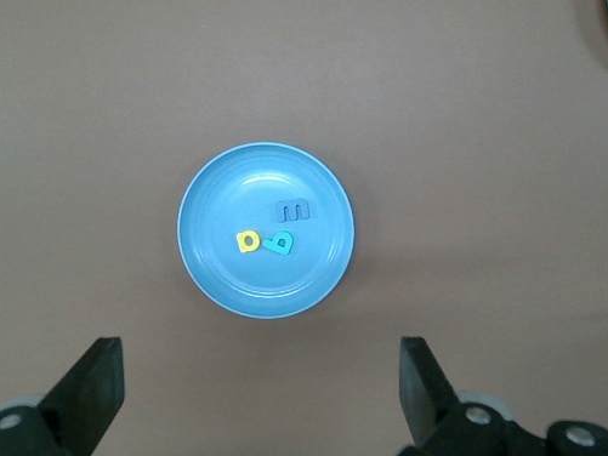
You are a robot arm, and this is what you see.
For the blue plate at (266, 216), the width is 19.7 centimeters.
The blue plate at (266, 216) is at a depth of 54.3 centimeters.
